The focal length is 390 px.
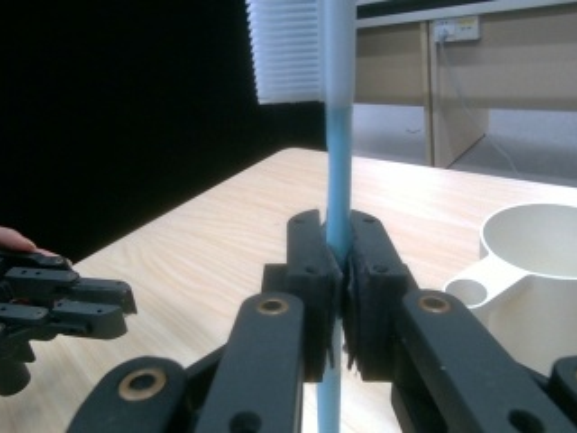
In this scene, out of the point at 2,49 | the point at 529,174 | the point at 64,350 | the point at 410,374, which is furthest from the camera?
the point at 529,174

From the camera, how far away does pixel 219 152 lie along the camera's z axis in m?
1.325

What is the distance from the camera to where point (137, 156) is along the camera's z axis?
1143 mm

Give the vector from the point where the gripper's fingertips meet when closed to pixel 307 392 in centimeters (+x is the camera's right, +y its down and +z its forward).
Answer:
(0.3, 11.8, 16.5)

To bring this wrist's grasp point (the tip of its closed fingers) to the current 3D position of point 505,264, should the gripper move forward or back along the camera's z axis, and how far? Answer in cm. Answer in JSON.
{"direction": "forward", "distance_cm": 9.1}

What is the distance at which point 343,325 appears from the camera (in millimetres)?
89

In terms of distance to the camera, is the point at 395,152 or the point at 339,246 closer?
the point at 339,246

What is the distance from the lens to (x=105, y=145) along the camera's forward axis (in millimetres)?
1075

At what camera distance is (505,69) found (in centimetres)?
145.4

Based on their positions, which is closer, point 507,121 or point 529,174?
point 529,174

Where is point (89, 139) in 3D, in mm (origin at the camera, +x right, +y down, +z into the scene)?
(-528, -203, 1043)

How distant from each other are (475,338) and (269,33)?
0.224 ft

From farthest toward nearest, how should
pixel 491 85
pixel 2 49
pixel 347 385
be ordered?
pixel 491 85, pixel 2 49, pixel 347 385

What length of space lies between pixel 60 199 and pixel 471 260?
3.324 ft

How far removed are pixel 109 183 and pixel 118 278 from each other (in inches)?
28.63

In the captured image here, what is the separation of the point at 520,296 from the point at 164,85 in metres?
1.153

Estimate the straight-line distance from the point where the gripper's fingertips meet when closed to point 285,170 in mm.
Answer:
529

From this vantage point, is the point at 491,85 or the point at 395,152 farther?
the point at 395,152

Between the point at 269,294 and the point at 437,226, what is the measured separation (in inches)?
14.92

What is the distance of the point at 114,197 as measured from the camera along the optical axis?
1.123 metres

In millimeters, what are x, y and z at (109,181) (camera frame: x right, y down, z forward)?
(-500, -98, 1100)

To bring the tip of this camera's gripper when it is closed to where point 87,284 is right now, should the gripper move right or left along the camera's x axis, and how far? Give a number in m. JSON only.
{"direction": "left", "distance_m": 0.149}

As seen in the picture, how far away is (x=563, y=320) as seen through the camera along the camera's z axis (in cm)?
19.9

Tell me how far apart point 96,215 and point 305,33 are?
1152 millimetres

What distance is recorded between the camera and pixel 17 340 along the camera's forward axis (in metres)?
0.237

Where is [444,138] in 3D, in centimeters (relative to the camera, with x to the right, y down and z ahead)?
(73.4, -36.9, 182.7)

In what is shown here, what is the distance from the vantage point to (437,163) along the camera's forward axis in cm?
186.7
